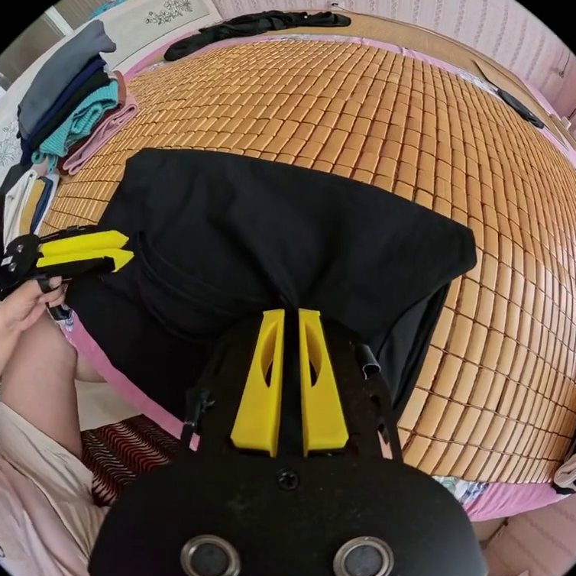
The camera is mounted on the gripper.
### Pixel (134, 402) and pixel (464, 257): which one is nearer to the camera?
pixel (464, 257)

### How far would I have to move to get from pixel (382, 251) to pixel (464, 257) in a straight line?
~8.9 cm

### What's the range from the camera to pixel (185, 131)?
~30.6 cm

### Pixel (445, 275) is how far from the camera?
~16.9 cm

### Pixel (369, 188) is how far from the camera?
~20.8 cm

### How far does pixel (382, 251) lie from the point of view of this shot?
~18.6 cm

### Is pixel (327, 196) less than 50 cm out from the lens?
yes

